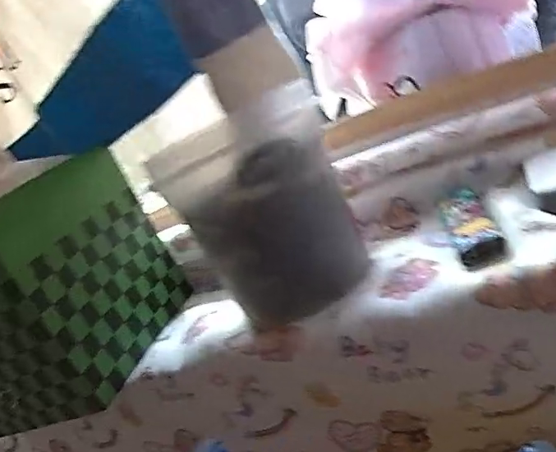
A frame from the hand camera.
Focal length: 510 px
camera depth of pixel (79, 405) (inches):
10.6
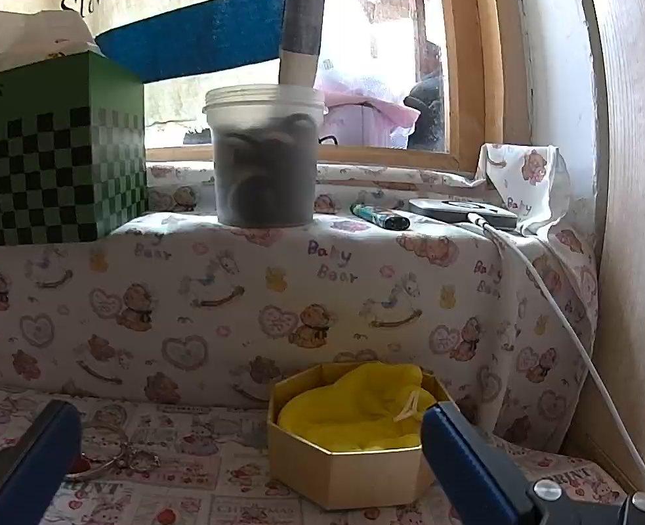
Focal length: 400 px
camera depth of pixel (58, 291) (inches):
10.3
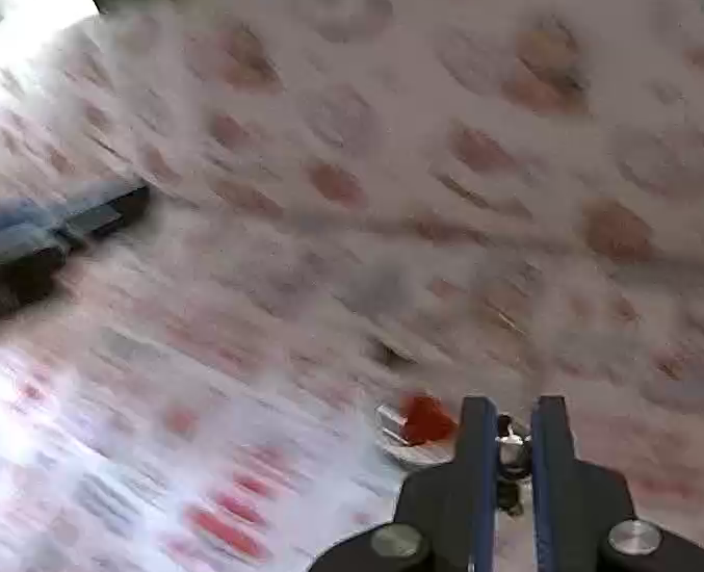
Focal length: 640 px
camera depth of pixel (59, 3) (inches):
14.3
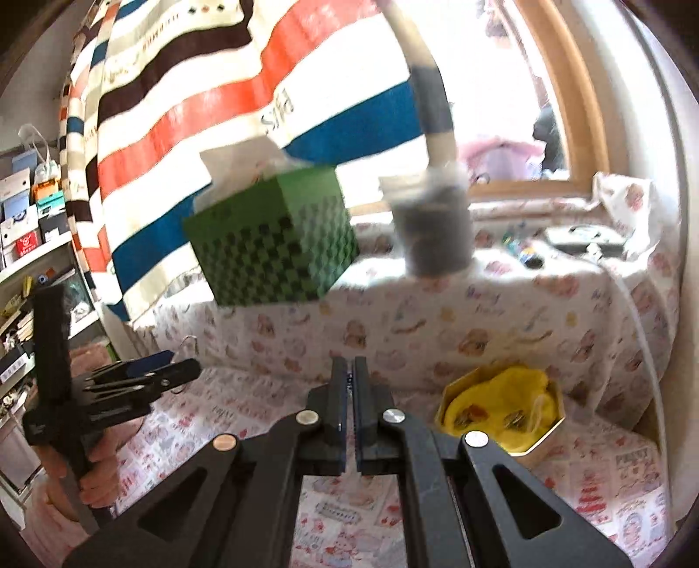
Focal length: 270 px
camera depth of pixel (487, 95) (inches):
11.0
